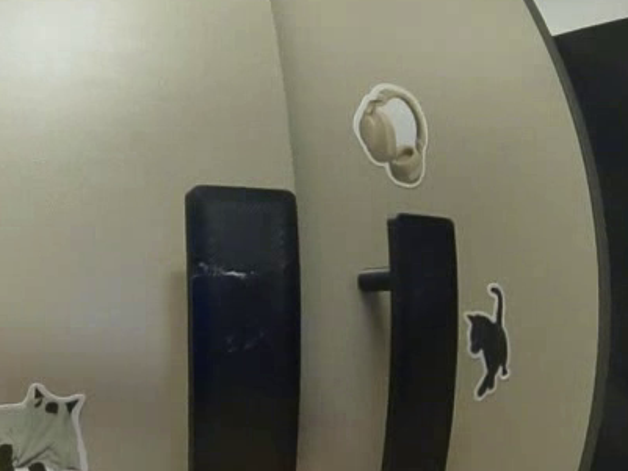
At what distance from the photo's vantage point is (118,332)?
0.412 feet

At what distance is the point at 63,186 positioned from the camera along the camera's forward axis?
126mm

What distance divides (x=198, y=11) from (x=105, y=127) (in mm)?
65

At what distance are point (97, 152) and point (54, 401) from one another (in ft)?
0.269

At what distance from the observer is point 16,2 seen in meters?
0.131

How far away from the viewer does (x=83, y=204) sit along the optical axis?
128 mm

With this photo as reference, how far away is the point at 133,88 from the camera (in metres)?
0.143

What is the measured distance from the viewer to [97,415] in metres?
0.118

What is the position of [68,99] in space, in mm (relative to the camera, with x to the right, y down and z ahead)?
(-70, -49, 132)

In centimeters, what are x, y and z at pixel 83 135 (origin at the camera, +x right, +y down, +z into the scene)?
(-6.4, -3.5, 13.2)

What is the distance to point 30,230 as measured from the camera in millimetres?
120

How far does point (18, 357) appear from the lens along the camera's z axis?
0.111 meters

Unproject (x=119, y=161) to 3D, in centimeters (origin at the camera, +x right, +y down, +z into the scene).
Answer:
(-5.4, -2.5, 13.6)

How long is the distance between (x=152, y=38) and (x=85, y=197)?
0.068 m

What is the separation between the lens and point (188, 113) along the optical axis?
14.9 centimetres
